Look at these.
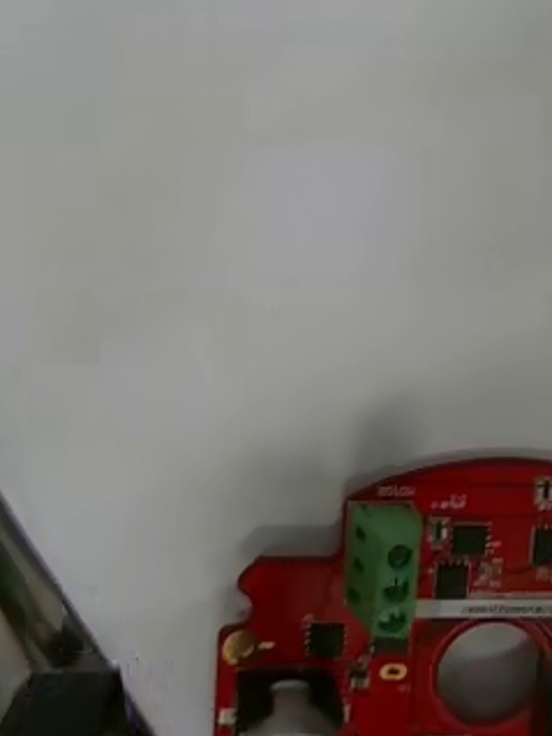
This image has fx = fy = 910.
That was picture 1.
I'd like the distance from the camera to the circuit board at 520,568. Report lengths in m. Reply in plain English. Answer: From where the picture was taken, the circuit board at 520,568 is about 0.153 meters away.
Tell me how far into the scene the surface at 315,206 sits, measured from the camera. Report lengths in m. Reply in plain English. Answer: The distance from the camera to the surface at 315,206 is 0.133 meters.
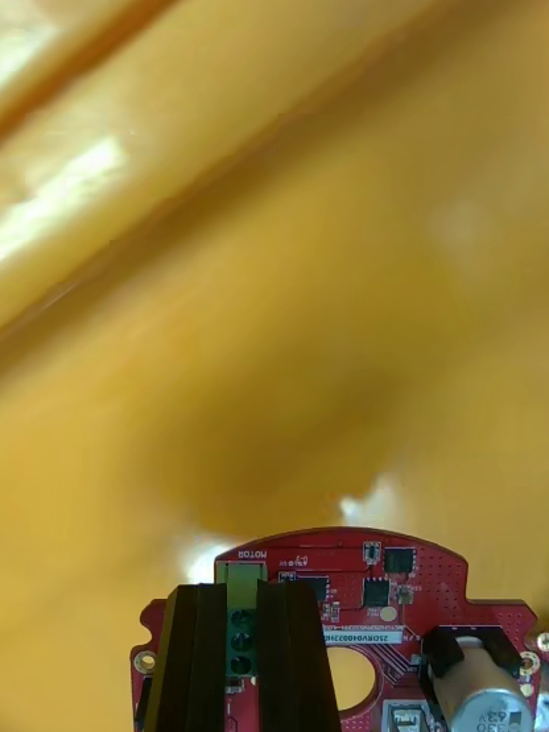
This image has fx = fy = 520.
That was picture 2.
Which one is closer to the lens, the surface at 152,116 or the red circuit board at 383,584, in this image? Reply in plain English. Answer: The nearer to the camera, of the surface at 152,116 and the red circuit board at 383,584, is the surface at 152,116.
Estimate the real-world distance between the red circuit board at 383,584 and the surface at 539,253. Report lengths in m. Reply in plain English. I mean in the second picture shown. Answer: As the crow flies, the red circuit board at 383,584 to the surface at 539,253 is 0.091 meters.
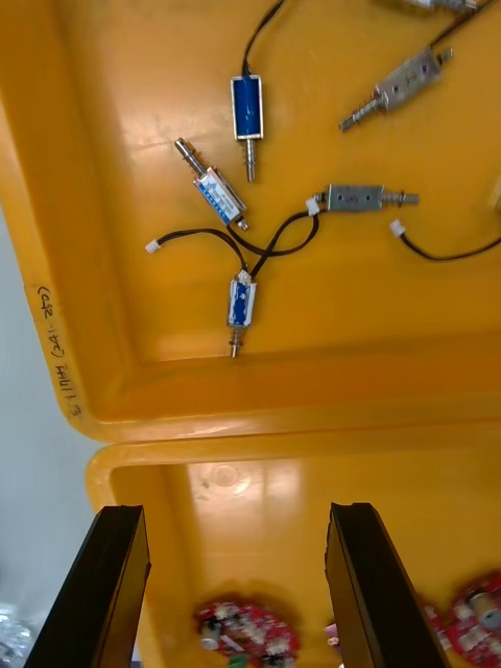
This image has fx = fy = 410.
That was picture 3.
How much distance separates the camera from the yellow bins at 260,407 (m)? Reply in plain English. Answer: The yellow bins at 260,407 lie at roughly 0.216 meters from the camera.
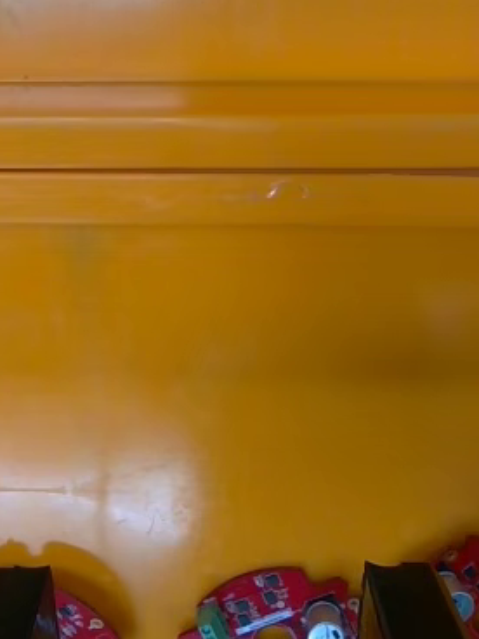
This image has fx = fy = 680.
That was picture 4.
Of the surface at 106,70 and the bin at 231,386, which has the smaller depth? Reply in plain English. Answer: Between the bin at 231,386 and the surface at 106,70, the nearer to the camera turns out to be the surface at 106,70.
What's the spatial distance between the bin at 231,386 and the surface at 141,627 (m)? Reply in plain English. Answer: The estimated distance from the surface at 141,627 to the bin at 231,386 is 0.135 meters.
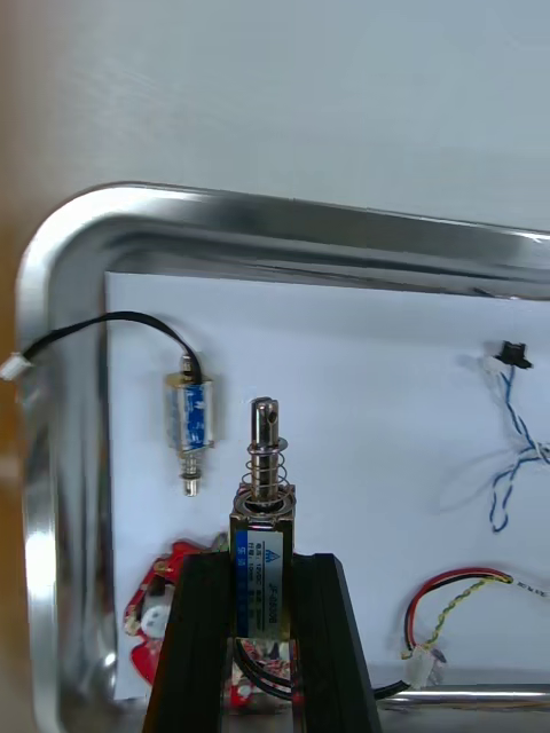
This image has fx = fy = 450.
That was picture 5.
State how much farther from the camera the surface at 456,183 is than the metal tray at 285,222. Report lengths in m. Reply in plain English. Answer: In this image, the surface at 456,183 is behind the metal tray at 285,222 by roughly 0.032 meters.
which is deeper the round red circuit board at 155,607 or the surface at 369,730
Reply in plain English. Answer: Between the round red circuit board at 155,607 and the surface at 369,730, the more distant from the lens is the round red circuit board at 155,607.
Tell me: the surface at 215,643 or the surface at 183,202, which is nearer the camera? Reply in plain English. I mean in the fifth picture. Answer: Of the surface at 215,643 and the surface at 183,202, the lower depth value goes to the surface at 215,643.
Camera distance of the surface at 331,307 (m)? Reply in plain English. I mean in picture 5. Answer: Measured from the camera, the surface at 331,307 is 0.181 meters away.
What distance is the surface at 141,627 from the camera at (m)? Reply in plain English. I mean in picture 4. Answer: The surface at 141,627 lies at roughly 0.333 meters from the camera.
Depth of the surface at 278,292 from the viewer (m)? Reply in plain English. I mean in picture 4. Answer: Measured from the camera, the surface at 278,292 is 0.269 meters away.
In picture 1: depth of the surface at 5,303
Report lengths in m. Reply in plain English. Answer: The camera sees the surface at 5,303 at a depth of 0.135 meters.
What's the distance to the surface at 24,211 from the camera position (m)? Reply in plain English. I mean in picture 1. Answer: The camera is separated from the surface at 24,211 by 0.130 meters.
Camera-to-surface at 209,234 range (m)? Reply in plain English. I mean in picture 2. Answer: The surface at 209,234 sits 0.122 meters from the camera.
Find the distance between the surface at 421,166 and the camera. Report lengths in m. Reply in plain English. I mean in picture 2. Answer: From the lens, the surface at 421,166 is about 0.123 meters away.
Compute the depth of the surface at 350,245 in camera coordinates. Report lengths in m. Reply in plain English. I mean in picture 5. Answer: The depth of the surface at 350,245 is 0.146 meters.
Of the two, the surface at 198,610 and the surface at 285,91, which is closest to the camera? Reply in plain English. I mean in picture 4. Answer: Of the surface at 198,610 and the surface at 285,91, the shallower in depth is the surface at 285,91.
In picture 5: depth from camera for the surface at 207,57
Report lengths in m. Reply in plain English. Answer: The surface at 207,57 has a depth from the camera of 0.156 meters.
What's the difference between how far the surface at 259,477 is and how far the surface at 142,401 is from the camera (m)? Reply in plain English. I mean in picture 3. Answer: From the camera, the surface at 259,477 is more distant than the surface at 142,401 by 0.064 meters.
